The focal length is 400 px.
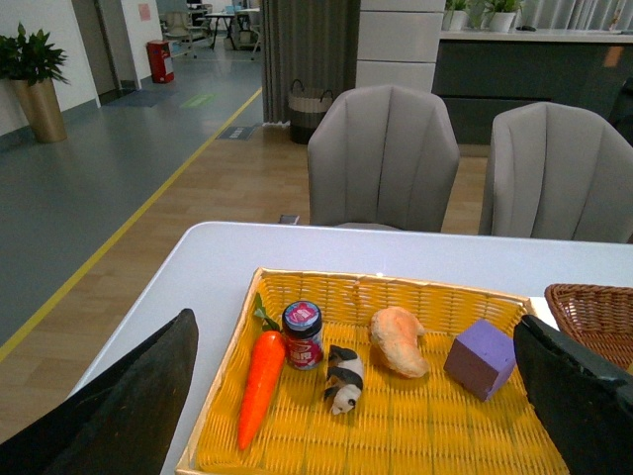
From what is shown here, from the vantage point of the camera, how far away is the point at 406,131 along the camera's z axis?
1.046 metres

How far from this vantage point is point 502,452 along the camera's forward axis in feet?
1.341

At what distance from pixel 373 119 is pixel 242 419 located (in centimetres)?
85.4

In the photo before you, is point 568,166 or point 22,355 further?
point 22,355

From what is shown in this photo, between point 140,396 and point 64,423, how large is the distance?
0.51 inches

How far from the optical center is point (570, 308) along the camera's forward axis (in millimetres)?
553

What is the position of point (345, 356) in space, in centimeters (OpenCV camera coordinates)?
(3.6, 13.5, 47.1)

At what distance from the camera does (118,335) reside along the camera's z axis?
22.38 inches

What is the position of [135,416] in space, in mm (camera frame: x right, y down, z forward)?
(-33, 32, 72)

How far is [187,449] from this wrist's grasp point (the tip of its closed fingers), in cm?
31.3

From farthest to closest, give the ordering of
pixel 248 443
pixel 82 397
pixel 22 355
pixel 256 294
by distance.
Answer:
1. pixel 22 355
2. pixel 256 294
3. pixel 248 443
4. pixel 82 397

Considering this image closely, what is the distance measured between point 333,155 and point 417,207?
27.5 cm

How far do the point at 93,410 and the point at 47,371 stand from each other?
1.657 metres

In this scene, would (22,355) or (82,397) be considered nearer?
(82,397)

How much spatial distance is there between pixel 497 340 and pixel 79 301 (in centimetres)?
174.4

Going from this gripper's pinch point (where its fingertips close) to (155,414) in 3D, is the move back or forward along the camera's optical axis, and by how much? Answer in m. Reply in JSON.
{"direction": "back", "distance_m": 0.022}

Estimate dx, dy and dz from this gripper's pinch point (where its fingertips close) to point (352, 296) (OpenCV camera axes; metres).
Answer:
(0.044, 0.054, 0.459)

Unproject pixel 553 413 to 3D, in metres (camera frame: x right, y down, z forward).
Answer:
(0.052, 0.037, 0.085)

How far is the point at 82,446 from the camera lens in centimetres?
5.9

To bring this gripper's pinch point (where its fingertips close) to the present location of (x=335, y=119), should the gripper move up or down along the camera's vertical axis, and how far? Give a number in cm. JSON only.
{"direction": "up", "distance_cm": 35.0}

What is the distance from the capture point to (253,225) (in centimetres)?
83.4

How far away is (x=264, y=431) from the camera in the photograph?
0.428 m

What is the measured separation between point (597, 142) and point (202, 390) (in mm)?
1097

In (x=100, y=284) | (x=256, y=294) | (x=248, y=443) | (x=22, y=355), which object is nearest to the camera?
(x=248, y=443)

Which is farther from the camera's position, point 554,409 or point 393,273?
point 393,273

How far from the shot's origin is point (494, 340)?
0.459 metres

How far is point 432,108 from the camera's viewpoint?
3.328 ft
